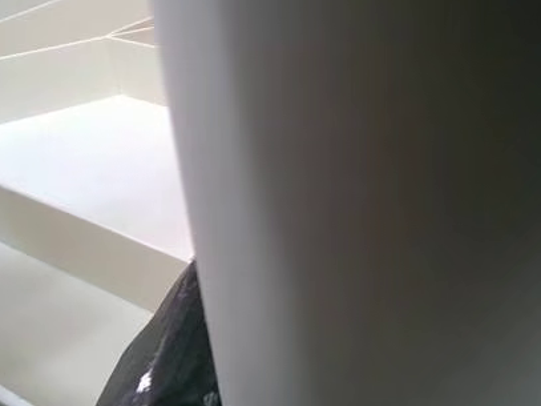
- Give me the depth of the surface at (229, 19).
a) 30 mm
b) 82 mm
c) 134 mm
d) 50 mm
- d
- How far off is the surface at (144, 333) from the surface at (229, 19)?
a) 174 mm
b) 42 mm
c) 86 mm
d) 21 mm
- b
- Tell me the distance from the viewpoint to the surface at (479, 220).
a) 49 mm
b) 201 mm
c) 99 mm
- a
